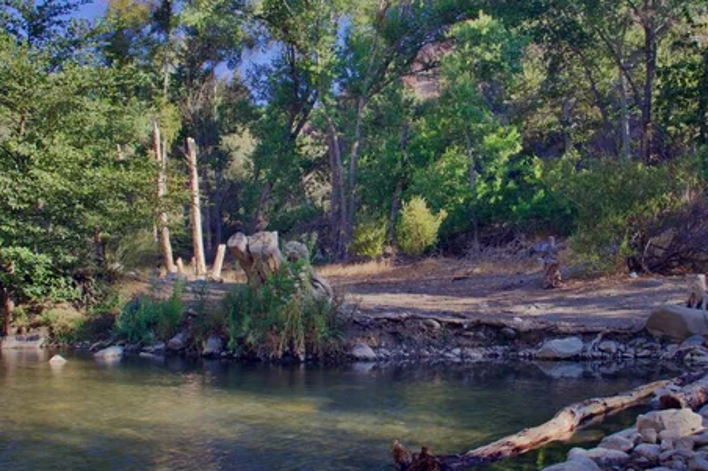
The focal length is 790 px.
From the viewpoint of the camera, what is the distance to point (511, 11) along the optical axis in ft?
95.4

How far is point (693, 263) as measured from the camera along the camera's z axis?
17665 mm

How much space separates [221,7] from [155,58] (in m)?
3.71

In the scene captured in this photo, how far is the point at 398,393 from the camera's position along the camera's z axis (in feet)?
35.8

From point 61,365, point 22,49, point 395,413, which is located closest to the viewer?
point 395,413

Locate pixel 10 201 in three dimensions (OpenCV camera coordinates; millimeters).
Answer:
(-6930, -693, 16271)

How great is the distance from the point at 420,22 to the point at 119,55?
1080 centimetres

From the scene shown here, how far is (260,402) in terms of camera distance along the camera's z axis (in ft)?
34.4

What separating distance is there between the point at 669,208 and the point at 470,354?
661 centimetres

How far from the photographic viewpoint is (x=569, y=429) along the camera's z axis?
8177 millimetres

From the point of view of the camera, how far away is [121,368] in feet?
44.9

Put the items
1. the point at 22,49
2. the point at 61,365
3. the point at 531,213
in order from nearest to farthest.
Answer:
1. the point at 61,365
2. the point at 22,49
3. the point at 531,213

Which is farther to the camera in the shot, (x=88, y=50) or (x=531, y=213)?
(x=531, y=213)

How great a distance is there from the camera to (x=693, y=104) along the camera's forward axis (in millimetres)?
26748

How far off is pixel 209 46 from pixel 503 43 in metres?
11.8

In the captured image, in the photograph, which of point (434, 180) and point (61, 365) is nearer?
point (61, 365)

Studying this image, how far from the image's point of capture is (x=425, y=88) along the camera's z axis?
4065 centimetres

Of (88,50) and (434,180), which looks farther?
(434,180)

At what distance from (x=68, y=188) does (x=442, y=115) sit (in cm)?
1351

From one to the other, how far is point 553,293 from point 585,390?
20.9 ft

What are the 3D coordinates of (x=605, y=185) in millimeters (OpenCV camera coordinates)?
(5651, -1127, 17708)

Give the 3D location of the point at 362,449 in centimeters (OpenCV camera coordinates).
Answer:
(9, 215, 793)

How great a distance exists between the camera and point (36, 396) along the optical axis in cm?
1090
